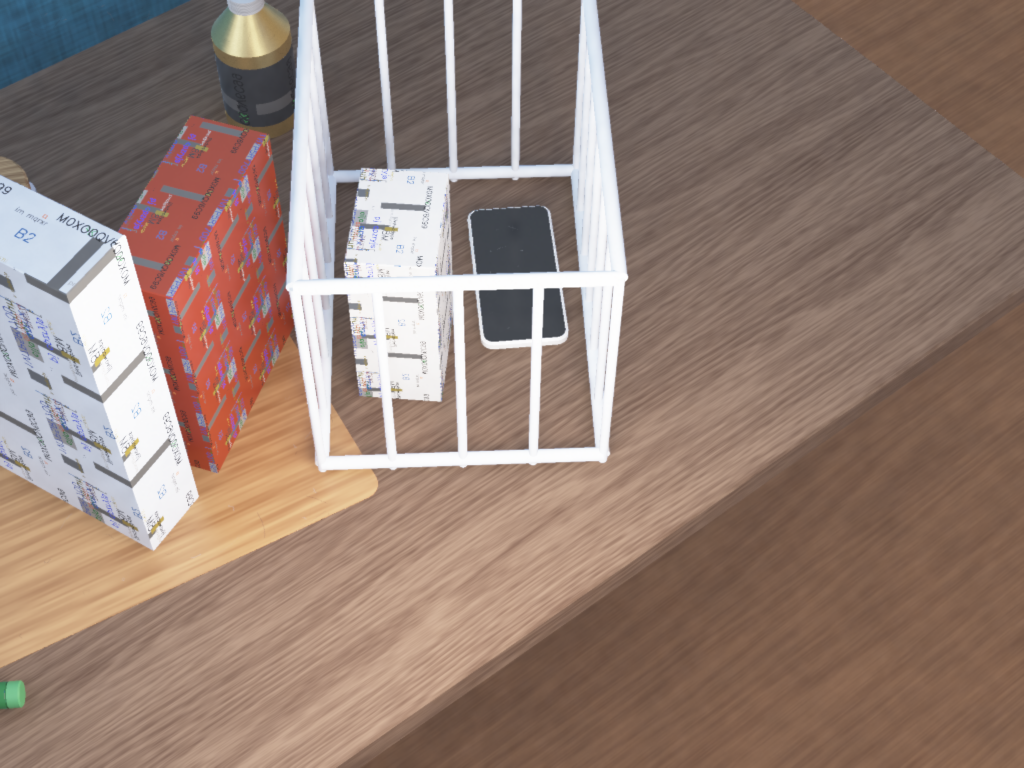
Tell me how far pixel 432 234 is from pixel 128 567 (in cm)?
32.5

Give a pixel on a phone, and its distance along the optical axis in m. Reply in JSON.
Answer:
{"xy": [515, 252], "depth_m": 1.332}

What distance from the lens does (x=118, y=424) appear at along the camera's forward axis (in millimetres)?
1050

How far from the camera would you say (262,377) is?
1252 mm

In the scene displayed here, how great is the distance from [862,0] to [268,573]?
67.60 inches

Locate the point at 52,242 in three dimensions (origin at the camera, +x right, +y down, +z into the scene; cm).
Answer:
(-27.3, -8.4, 95.8)

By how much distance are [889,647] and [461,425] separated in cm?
88.7

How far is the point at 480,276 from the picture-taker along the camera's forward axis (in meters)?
1.043

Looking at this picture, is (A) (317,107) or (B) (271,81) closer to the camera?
(A) (317,107)

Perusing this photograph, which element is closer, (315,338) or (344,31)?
(315,338)

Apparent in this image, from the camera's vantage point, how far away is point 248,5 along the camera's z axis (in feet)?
4.333

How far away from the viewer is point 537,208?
1.361 metres

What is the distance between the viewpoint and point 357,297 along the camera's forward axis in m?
1.155

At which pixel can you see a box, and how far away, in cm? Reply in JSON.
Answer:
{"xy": [213, 278], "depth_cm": 110.1}

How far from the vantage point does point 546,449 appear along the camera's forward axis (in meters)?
1.213

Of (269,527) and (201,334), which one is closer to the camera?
(201,334)

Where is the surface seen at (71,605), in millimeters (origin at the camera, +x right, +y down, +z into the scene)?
(-313, 157, 1145)

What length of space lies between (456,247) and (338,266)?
0.326 feet

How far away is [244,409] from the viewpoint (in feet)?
4.038
